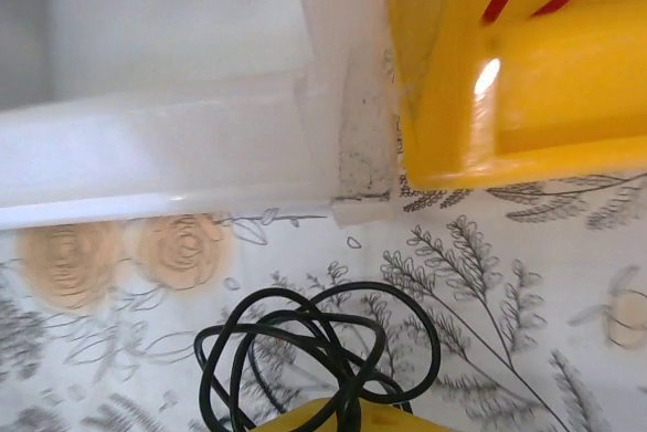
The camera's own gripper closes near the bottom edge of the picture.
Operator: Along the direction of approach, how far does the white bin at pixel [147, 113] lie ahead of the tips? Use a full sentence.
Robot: In the pointing direction, the distance still to close between the jaws and the white bin at pixel [147, 113] is 1.5 centimeters.
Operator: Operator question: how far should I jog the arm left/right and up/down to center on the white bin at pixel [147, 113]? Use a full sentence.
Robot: To aim the arm at the white bin at pixel [147, 113], jog it 3.7 centimeters to the left and 6.2 centimeters up.
